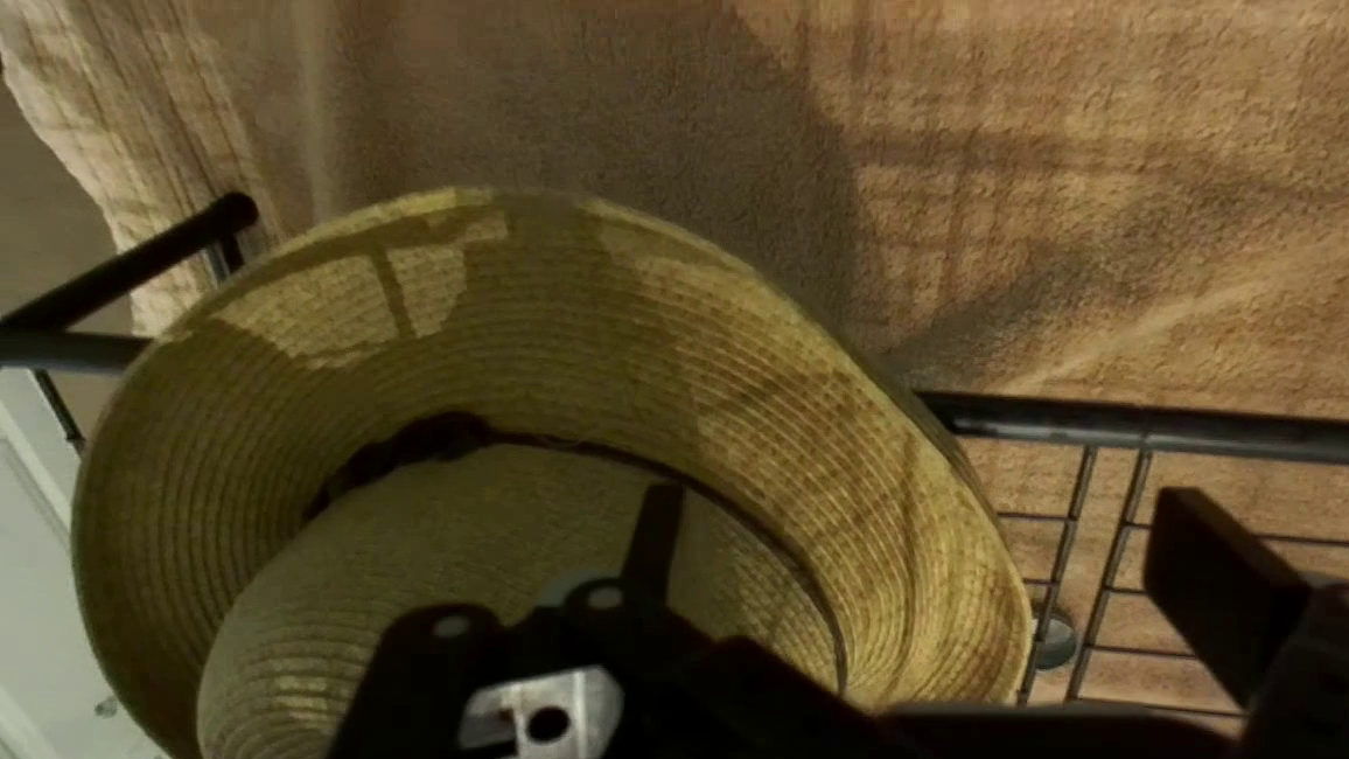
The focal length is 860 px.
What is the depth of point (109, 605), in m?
0.275
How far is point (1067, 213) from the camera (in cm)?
36.9
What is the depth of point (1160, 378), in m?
0.406
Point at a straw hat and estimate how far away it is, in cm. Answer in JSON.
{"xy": [521, 348], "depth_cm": 26.6}
